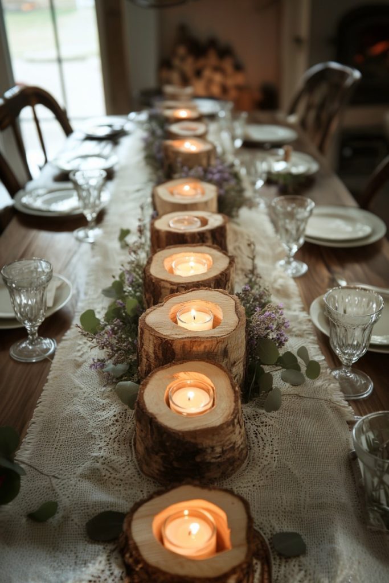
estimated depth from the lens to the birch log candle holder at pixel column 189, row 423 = 86.4 cm
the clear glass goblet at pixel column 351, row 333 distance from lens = 100.5 cm
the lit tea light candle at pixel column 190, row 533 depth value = 79.8 cm
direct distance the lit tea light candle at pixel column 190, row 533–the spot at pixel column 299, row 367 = 30.3 cm
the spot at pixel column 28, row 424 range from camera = 99.3 cm
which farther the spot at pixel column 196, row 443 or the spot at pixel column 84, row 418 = the spot at pixel column 84, row 418
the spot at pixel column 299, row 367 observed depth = 104.2 cm
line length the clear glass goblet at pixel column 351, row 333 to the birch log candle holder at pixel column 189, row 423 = 24.4 cm
